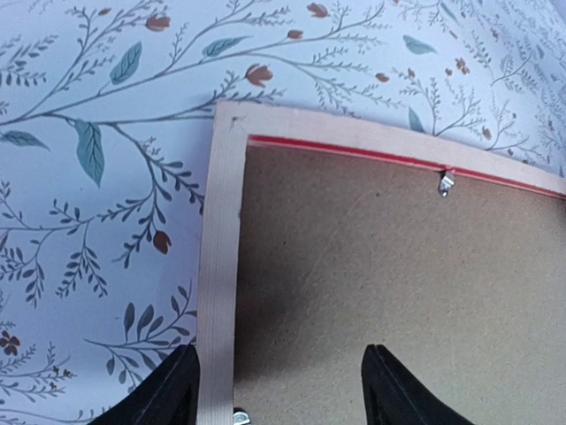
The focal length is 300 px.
In its own camera frame, must the tool tip rise or drop to point straight at the small metal clip at (447, 181)?
[1] up
[2] down
1
what depth is the small metal clip at (447, 181) at
[1] 1.606 meters
[2] 0.156 meters
[3] 0.739 meters
[4] 0.340 meters
2
Do you need to move left to be aligned with the small metal clip at (447, 181)?
[1] Yes
[2] No
2
